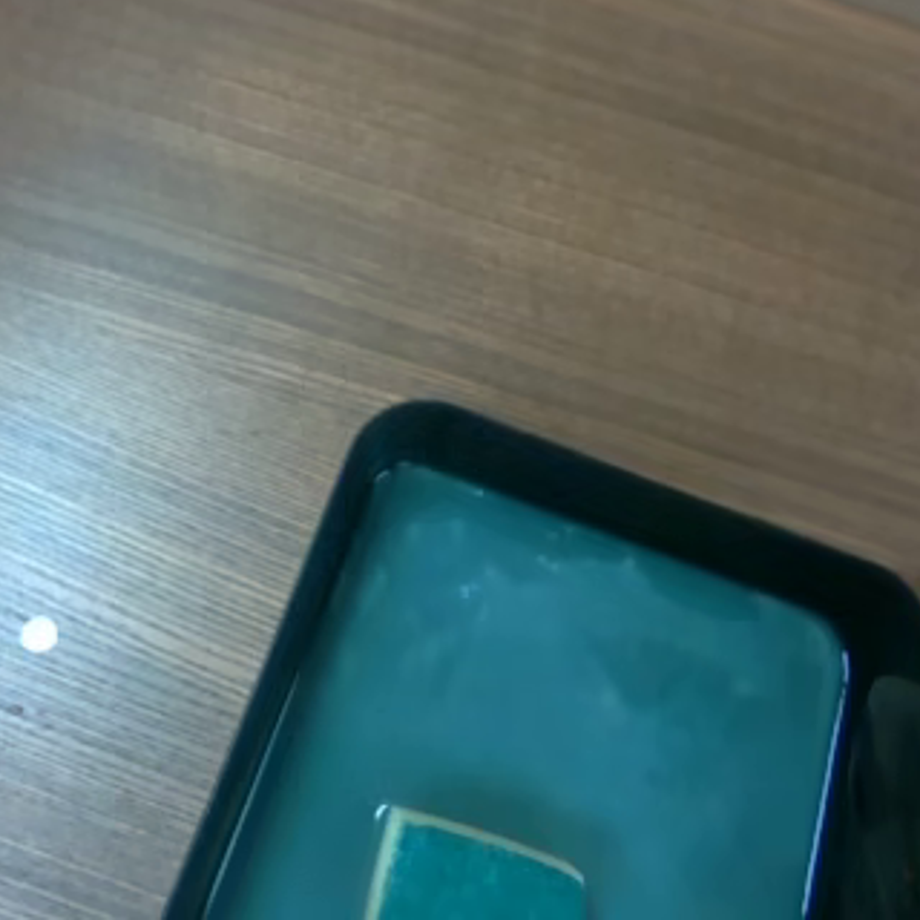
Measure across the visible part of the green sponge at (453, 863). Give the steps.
Real size ≈ 5.1 cm
Opposite edges: (378, 863), (564, 863)
Size in the image = 564 - 378 = 186 px
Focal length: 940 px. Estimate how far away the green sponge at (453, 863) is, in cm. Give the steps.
Depth = focal length · real size / size in the image = 940 · 5.1 / 186 = 25.8 cm
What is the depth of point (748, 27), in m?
0.413
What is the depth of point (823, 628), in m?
0.311
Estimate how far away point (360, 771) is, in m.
0.285
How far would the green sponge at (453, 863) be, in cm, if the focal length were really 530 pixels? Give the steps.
Depth = focal length · real size / size in the image = 530 · 5.1 / 186 = 14.5 cm
